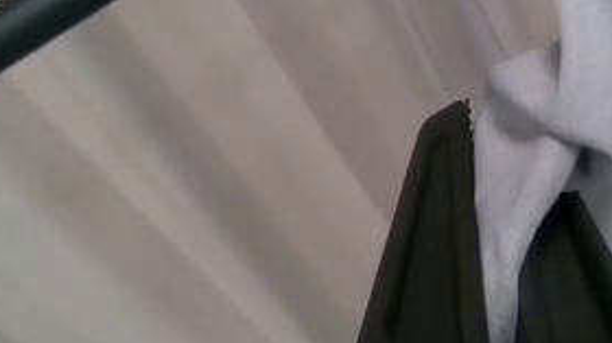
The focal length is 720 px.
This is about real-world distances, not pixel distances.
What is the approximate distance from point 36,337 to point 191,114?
419 mm

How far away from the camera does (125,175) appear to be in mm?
1094

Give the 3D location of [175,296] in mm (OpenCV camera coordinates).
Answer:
(-202, 201, 1202)

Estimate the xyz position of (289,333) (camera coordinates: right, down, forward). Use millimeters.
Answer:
(-22, 293, 1314)

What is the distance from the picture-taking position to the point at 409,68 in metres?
1.19

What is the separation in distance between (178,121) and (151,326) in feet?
1.16

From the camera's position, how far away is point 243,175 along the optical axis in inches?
46.19

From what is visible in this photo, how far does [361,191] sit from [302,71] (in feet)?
0.84

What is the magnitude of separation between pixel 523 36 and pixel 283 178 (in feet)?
1.61

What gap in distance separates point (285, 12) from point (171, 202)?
0.34 metres

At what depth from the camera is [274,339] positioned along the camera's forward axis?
1.31 meters

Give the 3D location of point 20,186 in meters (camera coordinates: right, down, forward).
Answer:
(-0.386, 0.020, 1.050)

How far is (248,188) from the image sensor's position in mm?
1184

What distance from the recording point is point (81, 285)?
114.2 centimetres

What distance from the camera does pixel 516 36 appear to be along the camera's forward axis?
1209 mm

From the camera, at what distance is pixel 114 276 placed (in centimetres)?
115.1

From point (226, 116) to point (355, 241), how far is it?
1.153 ft

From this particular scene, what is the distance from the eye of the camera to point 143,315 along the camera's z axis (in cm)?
119.7
